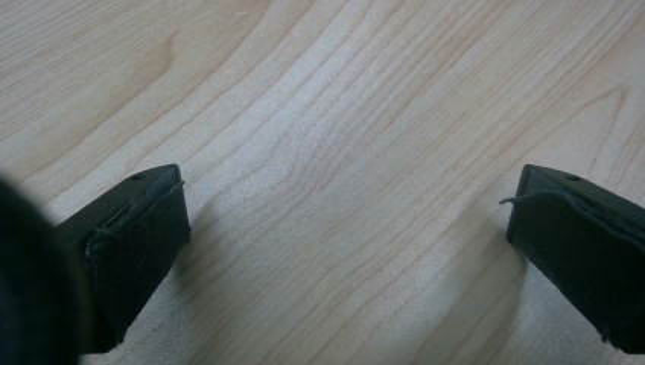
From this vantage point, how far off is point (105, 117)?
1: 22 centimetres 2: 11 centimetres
2
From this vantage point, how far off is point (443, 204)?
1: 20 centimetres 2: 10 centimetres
2
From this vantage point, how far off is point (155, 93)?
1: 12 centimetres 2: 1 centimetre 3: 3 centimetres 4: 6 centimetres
1
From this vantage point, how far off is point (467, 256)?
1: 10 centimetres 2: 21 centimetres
1
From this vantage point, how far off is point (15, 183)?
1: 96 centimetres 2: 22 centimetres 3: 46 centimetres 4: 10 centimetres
4
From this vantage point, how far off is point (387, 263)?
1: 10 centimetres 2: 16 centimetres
1
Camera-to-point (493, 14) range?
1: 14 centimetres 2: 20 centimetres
1
